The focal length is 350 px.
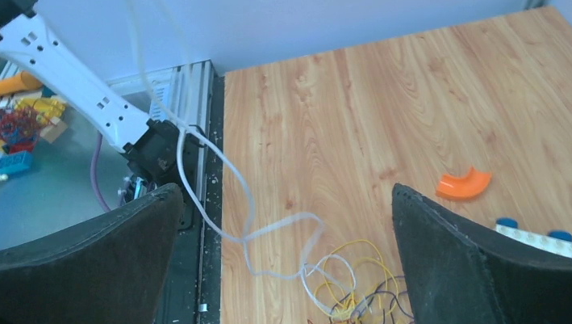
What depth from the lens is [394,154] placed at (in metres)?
0.58

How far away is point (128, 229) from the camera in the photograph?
106 millimetres

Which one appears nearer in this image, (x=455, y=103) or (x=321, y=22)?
(x=455, y=103)

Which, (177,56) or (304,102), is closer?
(304,102)

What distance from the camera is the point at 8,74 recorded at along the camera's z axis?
3.014ft

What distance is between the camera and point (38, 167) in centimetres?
72.5

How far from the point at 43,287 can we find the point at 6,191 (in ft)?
2.67

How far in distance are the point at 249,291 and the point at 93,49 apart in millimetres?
615

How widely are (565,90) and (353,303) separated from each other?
514mm

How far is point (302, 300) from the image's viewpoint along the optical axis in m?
0.49

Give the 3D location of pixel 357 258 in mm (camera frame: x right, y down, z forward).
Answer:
(105, 140, 505)

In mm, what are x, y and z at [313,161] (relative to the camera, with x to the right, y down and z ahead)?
(49, -2, 605)

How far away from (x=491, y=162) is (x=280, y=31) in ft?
1.60

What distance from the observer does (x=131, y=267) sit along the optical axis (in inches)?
4.23

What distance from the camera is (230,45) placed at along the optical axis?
769 mm

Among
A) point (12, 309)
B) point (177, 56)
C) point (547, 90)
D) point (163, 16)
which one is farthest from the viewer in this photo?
point (177, 56)

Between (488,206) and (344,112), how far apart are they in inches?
11.25

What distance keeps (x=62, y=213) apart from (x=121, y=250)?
0.66m

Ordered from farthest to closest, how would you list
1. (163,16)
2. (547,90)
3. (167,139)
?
(163,16) > (547,90) > (167,139)

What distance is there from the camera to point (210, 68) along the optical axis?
790 mm

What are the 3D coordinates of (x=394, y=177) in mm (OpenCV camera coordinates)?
(176, 25, 558)

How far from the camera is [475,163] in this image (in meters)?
0.54

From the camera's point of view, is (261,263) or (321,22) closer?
(261,263)
